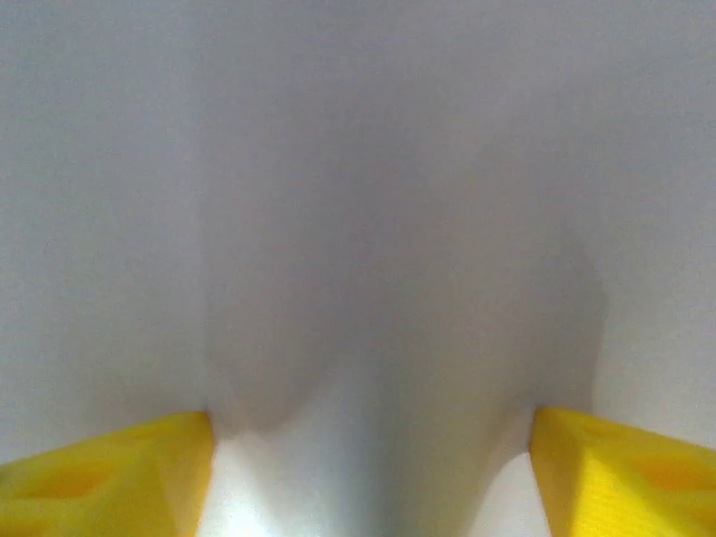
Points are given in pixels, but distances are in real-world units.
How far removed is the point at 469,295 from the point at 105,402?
78 mm

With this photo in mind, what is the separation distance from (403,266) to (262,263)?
0.083ft

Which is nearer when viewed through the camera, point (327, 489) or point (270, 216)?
point (270, 216)

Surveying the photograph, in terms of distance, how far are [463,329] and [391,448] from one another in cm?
3.3

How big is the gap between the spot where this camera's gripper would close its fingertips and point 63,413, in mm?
66

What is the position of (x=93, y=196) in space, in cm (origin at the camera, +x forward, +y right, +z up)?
(7.5, -4.6, 1.2)

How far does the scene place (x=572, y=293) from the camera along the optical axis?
0.265 ft

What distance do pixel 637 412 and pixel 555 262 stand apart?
4.1 centimetres

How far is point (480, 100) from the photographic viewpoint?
6.8cm

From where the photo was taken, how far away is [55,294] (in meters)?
0.082

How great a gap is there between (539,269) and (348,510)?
7.1 centimetres

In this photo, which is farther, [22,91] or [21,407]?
[21,407]

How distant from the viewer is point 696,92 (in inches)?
2.65

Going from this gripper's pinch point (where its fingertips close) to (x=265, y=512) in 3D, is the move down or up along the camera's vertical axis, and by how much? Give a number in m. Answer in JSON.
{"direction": "down", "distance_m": 0.023}

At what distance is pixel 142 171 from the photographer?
7.3 cm

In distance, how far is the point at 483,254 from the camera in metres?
0.078

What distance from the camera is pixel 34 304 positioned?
0.272ft

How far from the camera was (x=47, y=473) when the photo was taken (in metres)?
0.067

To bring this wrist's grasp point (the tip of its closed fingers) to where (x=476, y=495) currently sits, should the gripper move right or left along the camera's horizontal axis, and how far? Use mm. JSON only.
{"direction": "right", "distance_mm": 25}

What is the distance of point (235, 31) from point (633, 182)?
6.8cm

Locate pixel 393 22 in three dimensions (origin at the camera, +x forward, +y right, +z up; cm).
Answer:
(6.4, 0.4, 3.6)

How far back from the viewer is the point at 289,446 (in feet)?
0.314

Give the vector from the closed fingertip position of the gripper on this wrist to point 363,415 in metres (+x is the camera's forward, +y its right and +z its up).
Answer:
(-0.001, -0.001, 0.004)

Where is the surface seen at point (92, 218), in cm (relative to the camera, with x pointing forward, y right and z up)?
(7.6, -4.7, 0.9)

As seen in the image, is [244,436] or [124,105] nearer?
[124,105]
